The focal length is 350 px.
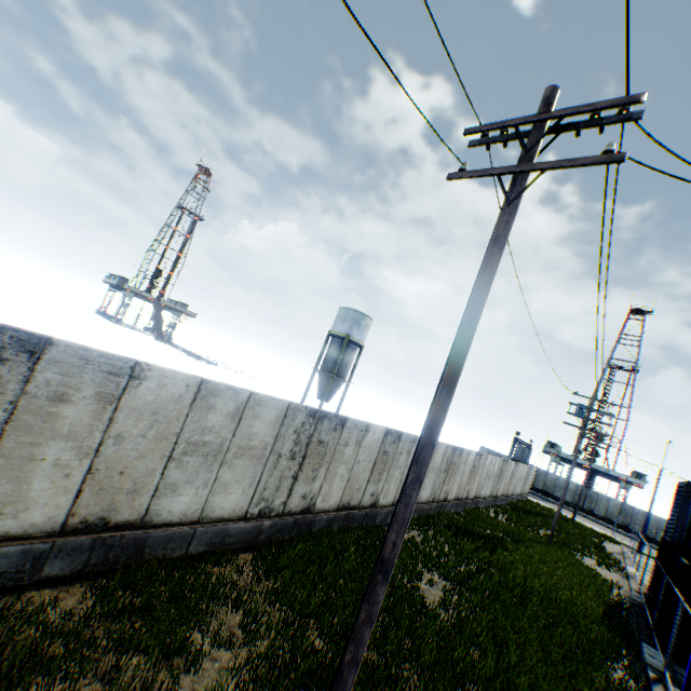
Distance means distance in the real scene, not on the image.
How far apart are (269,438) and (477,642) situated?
6764mm

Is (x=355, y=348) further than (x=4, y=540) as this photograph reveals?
Yes

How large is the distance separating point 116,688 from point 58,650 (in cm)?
118

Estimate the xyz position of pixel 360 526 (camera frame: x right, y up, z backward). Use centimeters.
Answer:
(52, -640, -1222)

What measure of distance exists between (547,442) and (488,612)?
60091 millimetres

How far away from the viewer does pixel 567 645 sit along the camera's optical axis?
9211mm

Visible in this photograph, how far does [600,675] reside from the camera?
336 inches

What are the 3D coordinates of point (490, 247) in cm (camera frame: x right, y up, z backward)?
(208, 140, -495)

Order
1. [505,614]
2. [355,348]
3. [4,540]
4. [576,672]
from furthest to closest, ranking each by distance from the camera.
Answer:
[355,348]
[505,614]
[576,672]
[4,540]

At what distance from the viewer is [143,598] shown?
5727 mm

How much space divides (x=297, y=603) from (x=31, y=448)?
5.33 meters

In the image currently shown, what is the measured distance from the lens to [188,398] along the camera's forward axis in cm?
655

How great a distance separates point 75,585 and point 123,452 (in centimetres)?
225

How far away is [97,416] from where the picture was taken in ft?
18.0

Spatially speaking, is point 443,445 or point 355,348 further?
point 355,348

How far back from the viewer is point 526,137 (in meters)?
5.43

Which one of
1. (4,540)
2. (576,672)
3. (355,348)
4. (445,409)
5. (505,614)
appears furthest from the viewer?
(355,348)

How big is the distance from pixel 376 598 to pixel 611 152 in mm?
6351

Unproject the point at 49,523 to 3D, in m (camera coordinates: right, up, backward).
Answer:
(-4.56, -2.73, -5.32)

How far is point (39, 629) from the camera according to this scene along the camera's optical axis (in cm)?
477

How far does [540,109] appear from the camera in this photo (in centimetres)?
517

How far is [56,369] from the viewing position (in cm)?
498
